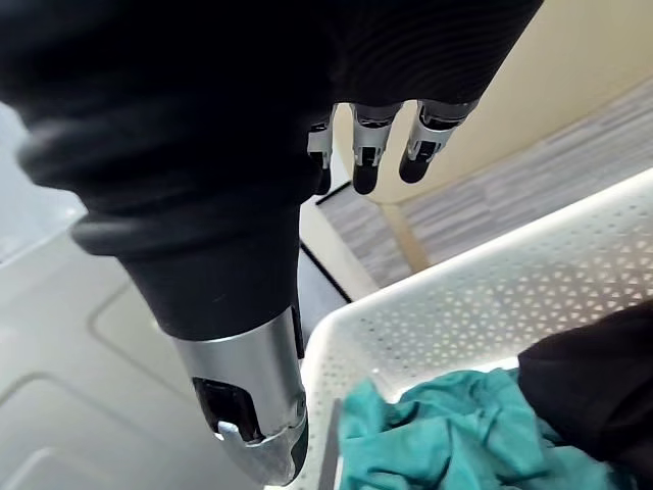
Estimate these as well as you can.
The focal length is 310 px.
The spot at pixel <472, 255> lies at roughly 25.0 cm from the camera.
The spot at pixel <594, 108> lies at roughly 31.9 cm from the camera.
The spot at pixel <634, 210> lies at roughly 20.7 cm from the camera.
The spot at pixel <488, 399> lies at roughly 24.8 cm from the camera.
The spot at pixel <388, 81> lies at roughly 6.8 cm from the camera.
The spot at pixel <629, 235> lies at roughly 21.3 cm from the camera.
The image puts the spot at pixel <529, 233> at a depth of 23.3 cm.
